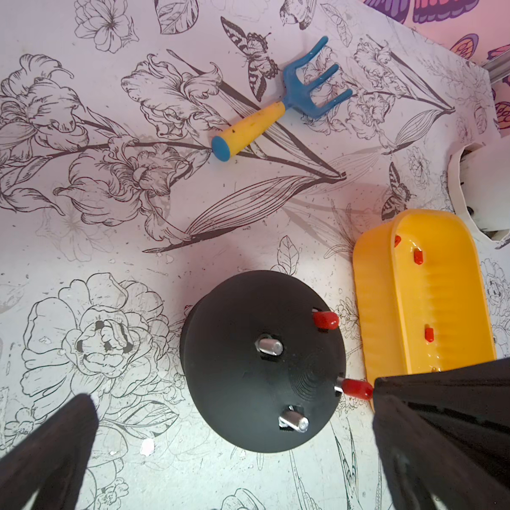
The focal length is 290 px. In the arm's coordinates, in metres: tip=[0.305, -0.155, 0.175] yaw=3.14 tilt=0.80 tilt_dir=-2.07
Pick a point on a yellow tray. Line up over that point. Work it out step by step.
Yellow tray: pixel (413, 296)
Where the gripper would land: (149, 355)
Offset right in the picture ~ 0.351 m
Offset up in the picture ~ 0.054 m
Picture right, in the arm's axes = (cos(yaw), sin(yaw)) = (cos(3.14), sin(3.14)) = (-1.000, 0.002)
Picture up, in the arm's axes = (-sin(yaw), cos(yaw)) = (-0.002, -1.000)
Move = offset right * picture right + offset up * picture up = 0.351 * (-1.000, 0.002) + 0.054 * (-0.002, -1.000) = (-0.351, -0.053) m
Goal = tip + move = (0.305, -0.155) + (-0.351, -0.053) = (-0.046, -0.208) m
Distance to move = sqrt((-0.351)**2 + (-0.053)**2) = 0.355 m
Lined up already (within 0.02 m)? 0.355 >= 0.02, so no
